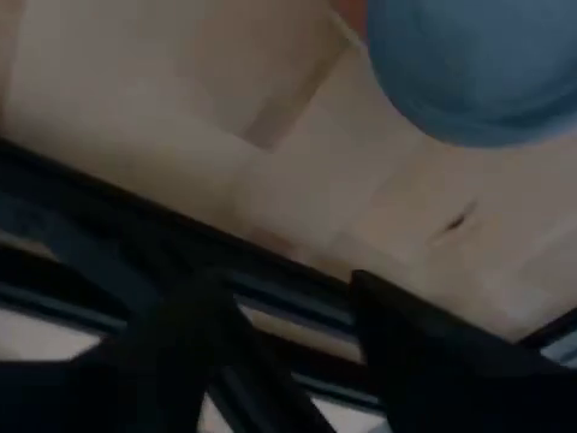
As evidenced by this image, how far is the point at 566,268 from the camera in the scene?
22.5 centimetres

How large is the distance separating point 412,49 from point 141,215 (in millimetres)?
119

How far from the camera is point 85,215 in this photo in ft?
0.48

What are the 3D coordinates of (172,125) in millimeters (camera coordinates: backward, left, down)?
(-146, 45, -35)

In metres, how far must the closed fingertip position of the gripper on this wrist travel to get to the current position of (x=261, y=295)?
0.08

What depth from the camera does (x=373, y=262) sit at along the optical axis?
206 mm

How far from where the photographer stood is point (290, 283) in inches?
7.37

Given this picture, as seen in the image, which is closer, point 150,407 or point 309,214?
point 150,407

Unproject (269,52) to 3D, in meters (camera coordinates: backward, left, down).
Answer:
(-0.133, 0.007, -0.056)

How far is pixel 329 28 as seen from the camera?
0.13 m

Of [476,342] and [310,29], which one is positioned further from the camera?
[310,29]

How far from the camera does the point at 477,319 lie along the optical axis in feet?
0.81

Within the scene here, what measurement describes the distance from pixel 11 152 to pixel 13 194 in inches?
0.66

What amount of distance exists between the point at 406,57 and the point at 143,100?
0.10m

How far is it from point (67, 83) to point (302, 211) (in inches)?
4.20

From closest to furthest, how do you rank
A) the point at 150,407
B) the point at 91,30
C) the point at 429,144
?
the point at 150,407 → the point at 91,30 → the point at 429,144

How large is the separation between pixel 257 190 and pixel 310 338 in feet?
0.35

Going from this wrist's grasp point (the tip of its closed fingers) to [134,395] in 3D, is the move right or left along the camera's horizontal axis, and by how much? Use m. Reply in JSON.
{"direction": "left", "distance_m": 0.020}

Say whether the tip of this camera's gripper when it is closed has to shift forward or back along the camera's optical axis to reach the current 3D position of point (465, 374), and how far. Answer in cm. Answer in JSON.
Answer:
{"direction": "back", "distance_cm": 5.0}

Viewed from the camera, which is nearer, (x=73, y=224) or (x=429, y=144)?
(x=73, y=224)

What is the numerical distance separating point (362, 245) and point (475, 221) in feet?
0.18

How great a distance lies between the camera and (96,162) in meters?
0.15

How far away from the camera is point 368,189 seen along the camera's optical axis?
0.574 ft

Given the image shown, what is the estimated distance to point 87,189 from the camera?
0.15 metres

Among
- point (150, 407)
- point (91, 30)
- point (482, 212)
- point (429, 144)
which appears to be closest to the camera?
point (150, 407)

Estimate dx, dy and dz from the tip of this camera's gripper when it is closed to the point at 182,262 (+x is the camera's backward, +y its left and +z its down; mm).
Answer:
(-43, 43, -2)

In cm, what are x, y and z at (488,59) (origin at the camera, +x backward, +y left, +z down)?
(-8.8, -4.3, -3.4)
